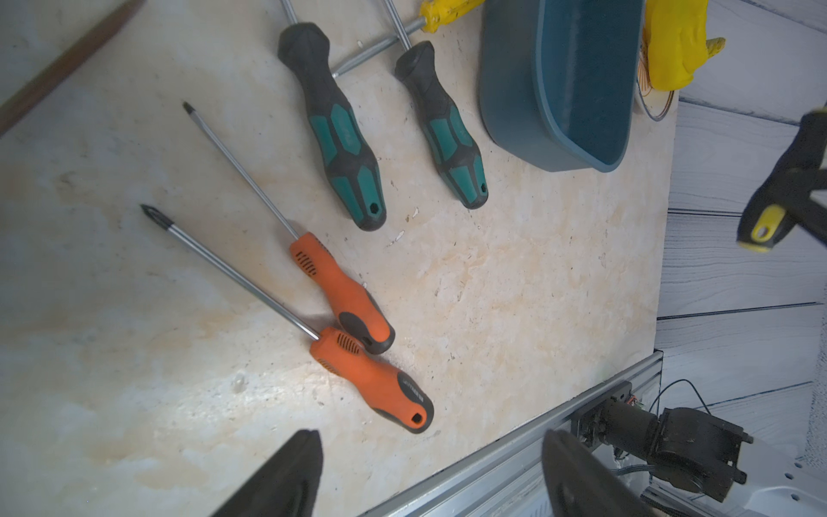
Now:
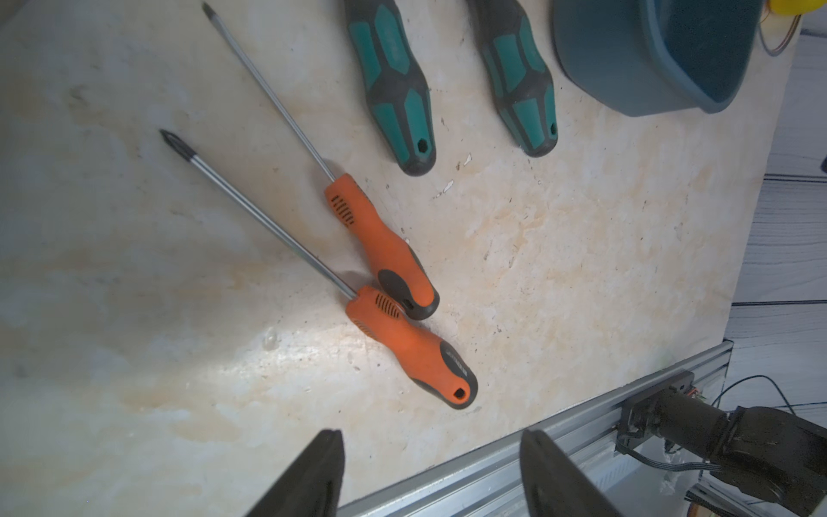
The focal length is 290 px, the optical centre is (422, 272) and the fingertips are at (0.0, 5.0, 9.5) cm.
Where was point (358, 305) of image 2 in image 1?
[321, 345]
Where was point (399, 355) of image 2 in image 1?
[361, 388]
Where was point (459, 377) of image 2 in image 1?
[416, 403]
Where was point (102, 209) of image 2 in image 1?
[82, 276]
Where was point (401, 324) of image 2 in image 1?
[361, 359]
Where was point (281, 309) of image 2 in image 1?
[248, 354]
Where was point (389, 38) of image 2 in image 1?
[343, 128]
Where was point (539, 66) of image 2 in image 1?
[467, 142]
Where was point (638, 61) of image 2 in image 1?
[543, 137]
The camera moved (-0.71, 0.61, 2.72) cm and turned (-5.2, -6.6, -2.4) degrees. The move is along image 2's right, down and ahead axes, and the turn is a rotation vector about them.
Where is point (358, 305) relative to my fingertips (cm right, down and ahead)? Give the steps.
Match in image 1: (321, 345)
Lens distortion: small
With the camera's turn undone = (321, 345) rotated by (5.2, 6.6, 2.4) degrees = (356, 312)
Disparity in y = 312 - 305 = 7 px, too small to triangulate
Depth by eye ≈ 15.0 cm
Right of the camera = (x - centre x) · depth / focal length = (358 - 422) · 15.0 / 290 = -3.3 cm
Down from the camera = (y - centre y) · depth / focal length = (305 - 272) · 15.0 / 290 = 1.7 cm
Offset = (right, down, depth) - fingertips = (-3.3, 1.7, 15.0) - (0.0, 5.0, 9.5) = (-3.3, -3.3, 5.5) cm
Would closing now pinch that exact spot? no
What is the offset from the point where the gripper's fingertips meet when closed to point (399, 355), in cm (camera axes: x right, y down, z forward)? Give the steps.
Match in image 1: (361, 388)
Lens distortion: small
With the camera's turn undone = (361, 388) rotated by (5.2, 6.6, 2.4) degrees = (393, 355)
Disparity in x = 393 - 399 = -6 px, too small to triangulate
Depth by eye ≈ 16.2 cm
Right of the camera ≈ -1.3 cm
Down from the camera ≈ 4.3 cm
Offset = (right, down, depth) - fingertips = (-1.3, 4.3, 16.2) - (0.0, 5.0, 9.5) = (-1.3, -0.7, 6.7) cm
Would closing now pinch that exact spot? no
